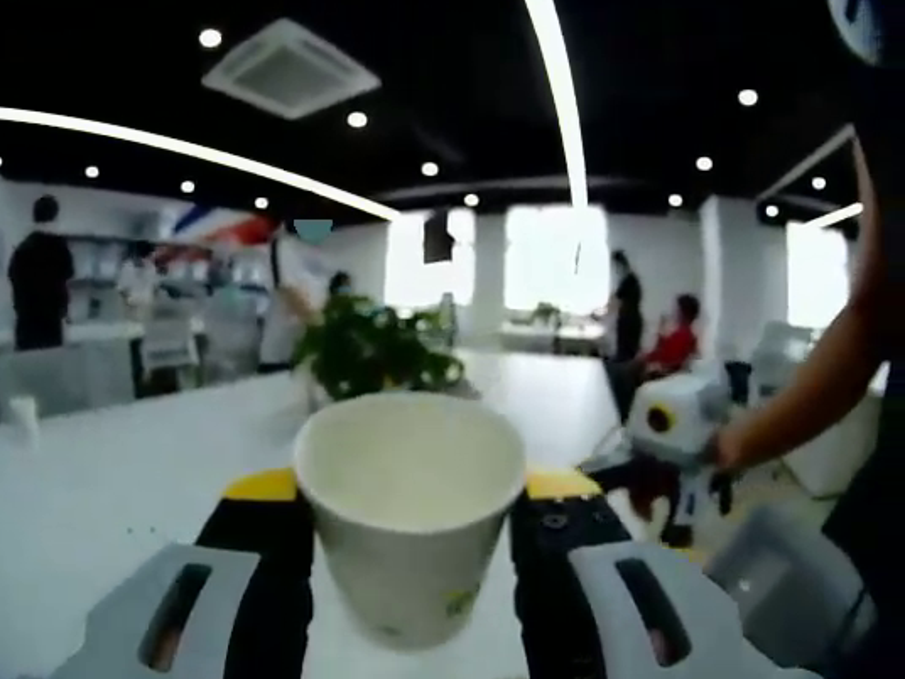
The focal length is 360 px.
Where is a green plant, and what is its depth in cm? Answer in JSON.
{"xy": [368, 343], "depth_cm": 71.7}
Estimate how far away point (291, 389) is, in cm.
111.6
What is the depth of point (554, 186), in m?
4.291
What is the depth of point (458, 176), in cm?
476.2
